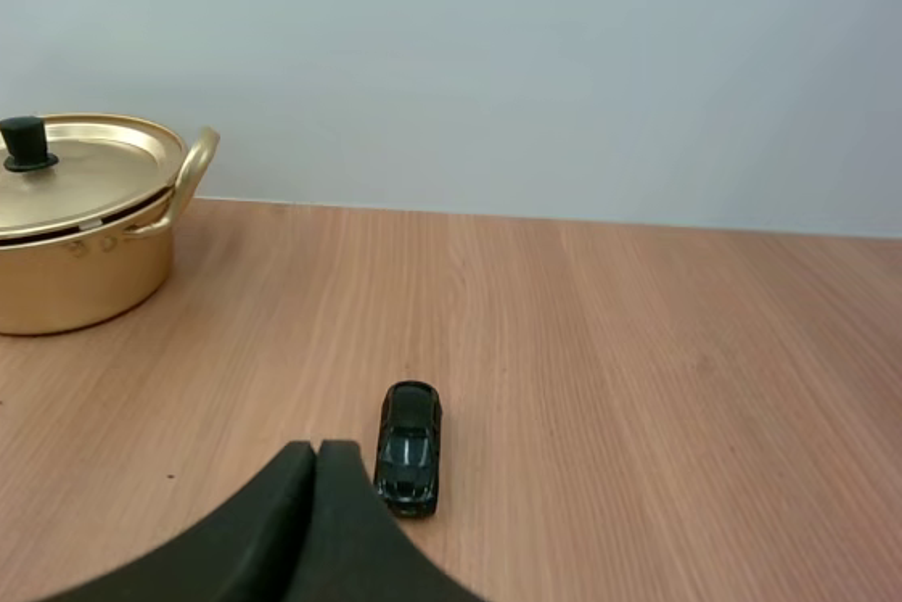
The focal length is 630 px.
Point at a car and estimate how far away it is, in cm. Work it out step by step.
Pixel: (407, 448)
Edge pixels: (378, 448), (439, 451)
Size in the image = √((439 − 378)² + (451 − 448)²) = 61 px
Physical size ≈ 2.6 cm
Depth = focal length × physical size / size in the image = 630 × 2.6 / 61 = 26.9 cm
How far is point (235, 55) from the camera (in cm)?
42.8
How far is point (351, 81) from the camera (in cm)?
43.3
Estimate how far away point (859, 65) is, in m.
0.405
